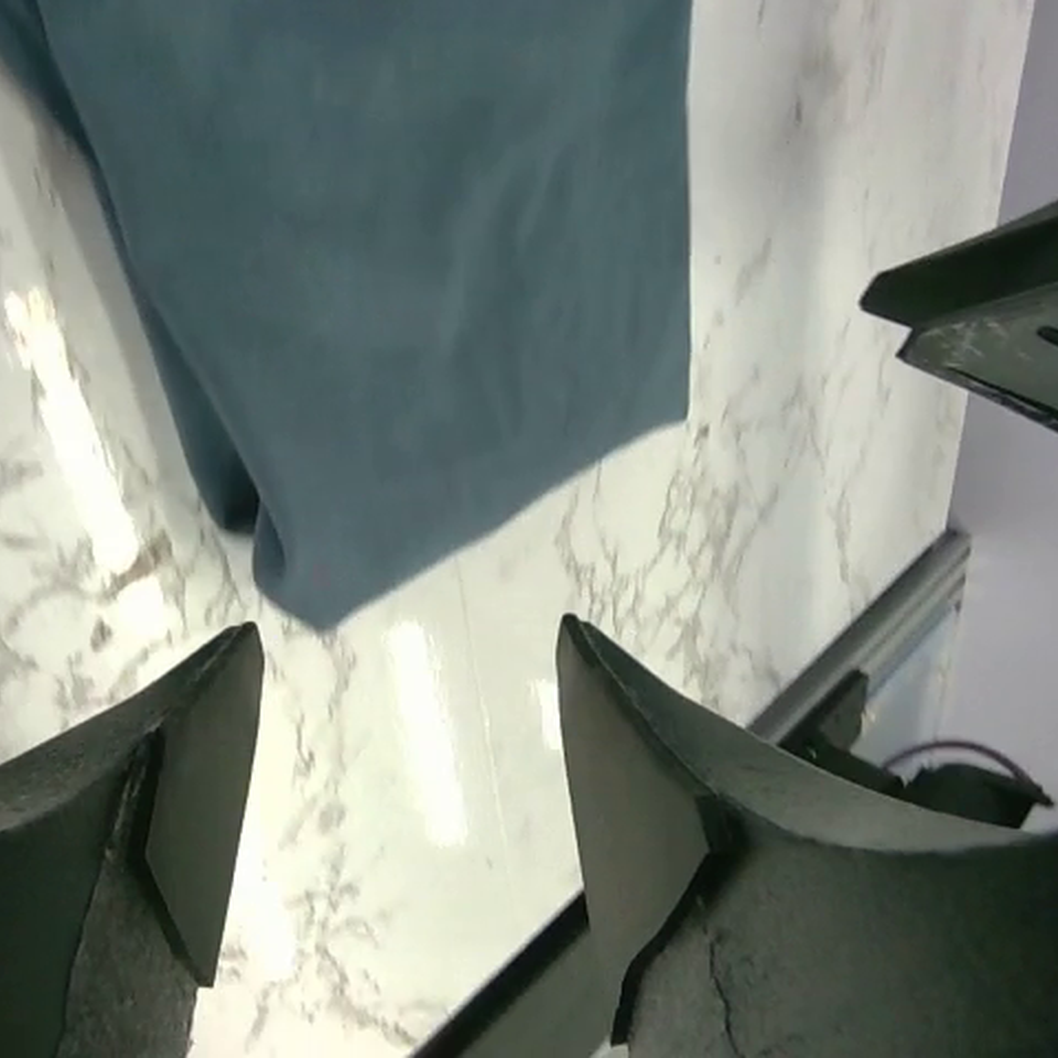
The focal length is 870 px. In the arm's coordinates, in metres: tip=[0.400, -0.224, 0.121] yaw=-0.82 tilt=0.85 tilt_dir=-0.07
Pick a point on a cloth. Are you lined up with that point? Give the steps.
Cloth: at (404, 214)
Where the gripper would land if lowered vertically: (131, 489)
Error right in the image ≈ 0.072 m
Error up in the image ≈ 0.070 m
Image right, in the arm's axes = (cos(yaw), sin(yaw)) = (cos(-0.82), sin(-0.82)) = (0.682, -0.731)
Image up, in the arm's axes = (-sin(yaw), cos(yaw)) = (0.731, 0.682)
Move = error right * image right + error up * image up = 0.072 * (0.682, -0.731) + 0.070 * (0.731, 0.682) = (0.100, -0.005) m
Goal = tip + move = (0.400, -0.224) + (0.100, -0.005) = (0.500, -0.229) m
Length of the move = sqrt(0.100^2 + (-0.005)^2) = 0.100 m
Lined up (within 0.02 m)? 0.100 >= 0.02, so no
